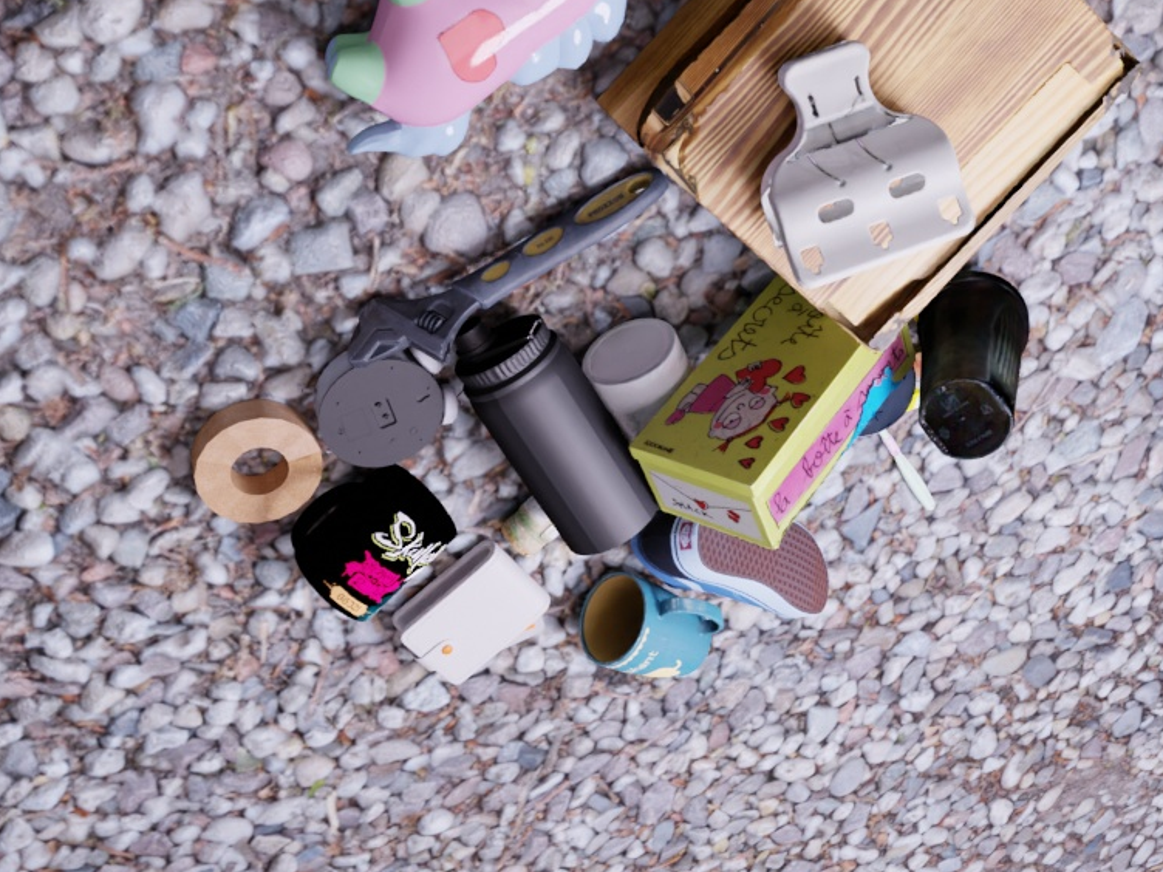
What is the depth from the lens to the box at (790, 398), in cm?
110.0
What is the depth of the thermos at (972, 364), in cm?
116.5
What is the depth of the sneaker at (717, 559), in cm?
129.5
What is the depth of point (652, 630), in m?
1.230
